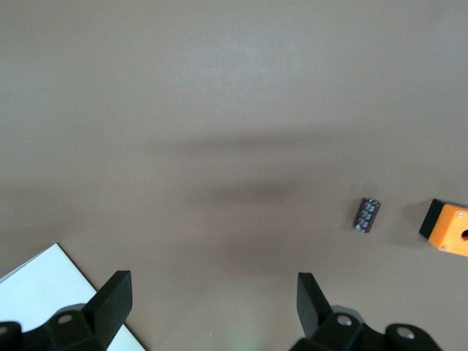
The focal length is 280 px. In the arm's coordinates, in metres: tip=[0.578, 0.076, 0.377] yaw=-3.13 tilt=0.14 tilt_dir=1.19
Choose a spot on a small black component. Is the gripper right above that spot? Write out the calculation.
Small black component: pixel (368, 215)
Spot straight below the gripper: (238, 159)
Offset right in the picture ≈ 0.243 m
Offset up in the picture ≈ -0.103 m
Picture right, in the arm's axes = (cos(yaw), sin(yaw)) = (cos(-3.13), sin(-3.13)) = (-1.000, -0.012)
Picture up, in the arm's axes = (-sin(yaw), cos(yaw)) = (0.012, -1.000)
Move = offset right · picture right + offset up · picture up = 0.243 · (-1.000, -0.012) + (-0.103) · (0.012, -1.000) = (-0.244, 0.100) m
New position = tip + move = (0.578, 0.076) + (-0.244, 0.100) = (0.334, 0.176) m
Distance to move = √((-0.244)² + 0.100²) = 0.264 m
Lined up (within 0.02 m)? 0.264 ≥ 0.02, so no
